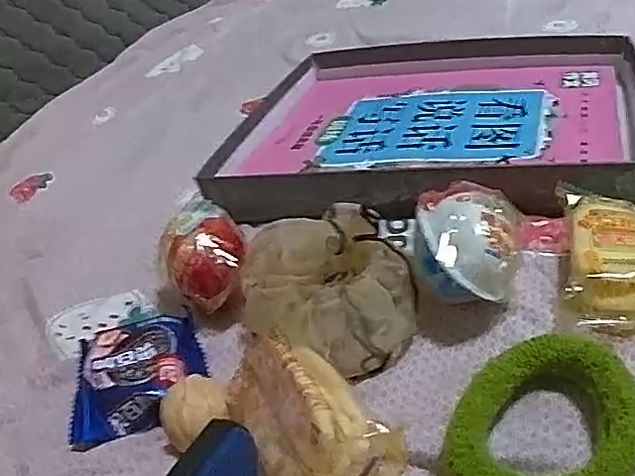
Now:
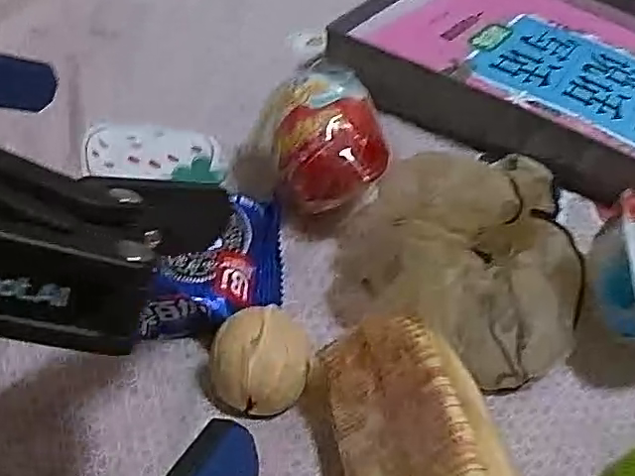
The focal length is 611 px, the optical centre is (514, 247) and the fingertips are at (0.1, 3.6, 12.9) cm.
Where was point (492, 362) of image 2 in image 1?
[355, 354]
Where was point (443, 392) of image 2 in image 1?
[293, 371]
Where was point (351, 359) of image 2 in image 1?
[246, 384]
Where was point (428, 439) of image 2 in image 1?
[292, 407]
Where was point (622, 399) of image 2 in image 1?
[474, 346]
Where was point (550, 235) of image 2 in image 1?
[374, 249]
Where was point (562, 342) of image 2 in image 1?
[406, 321]
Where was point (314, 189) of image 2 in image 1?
[206, 292]
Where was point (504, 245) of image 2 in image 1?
[348, 271]
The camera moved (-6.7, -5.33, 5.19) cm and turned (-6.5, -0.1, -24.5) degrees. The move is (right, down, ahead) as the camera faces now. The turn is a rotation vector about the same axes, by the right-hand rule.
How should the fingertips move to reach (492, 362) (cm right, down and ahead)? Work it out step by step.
In image 1: (355, 354)
Lens distortion: small
With the camera's turn undone = (355, 354) rotated by (6.5, 0.1, 24.5) degrees = (342, 211)
Shift in y = 211 - 362 = -151 px
Pixels from centre = 211 - 247 = -36 px
Depth = (focal length * move down - pixels from centre * move ahead) / shift = (611 * (-5.33) - (-36) * 5.19) / (-151) = (-3256.63 - (-186.84)) / (-151) = -3069.79 / (-151) = 20.3 cm
Right of the camera = (x - centre x) * depth / focal length = (492 - 514) * 20.3 / 611 = -0.7 cm
Down from the camera = (y - centre y) * depth / focal length = (362 - 247) * 20.3 / 611 = 3.8 cm
From the fingertips = (right, down, depth) - fingertips = (-0.7, 3.8, 20.3) - (0.1, 3.6, 12.9) = (-0.8, 0.2, 7.4) cm
Is that point where the fingertips would close? no
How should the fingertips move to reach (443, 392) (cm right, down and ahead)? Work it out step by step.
In image 1: (293, 371)
Lens distortion: large, but it mostly cancels out here
With the camera's turn undone = (293, 371) rotated by (6.5, 0.1, 24.5) degrees = (279, 201)
Shift in y = 201 - 392 = -191 px
Pixels from centre = 201 - 247 = -46 px
Depth = (focal length * move down - pixels from centre * move ahead) / shift = (611 * (-5.33) - (-46) * 5.19) / (-191) = (-3256.63 - (-238.74)) / (-191) = -3017.89 / (-191) = 15.8 cm
Right of the camera ~ -1.9 cm
Down from the camera ~ 3.9 cm
From the fingertips = (right, down, depth) - fingertips = (-1.9, 3.9, 15.8) - (0.1, 3.6, 12.9) = (-2.0, 0.3, 2.9) cm
Is that point where the fingertips would close? no
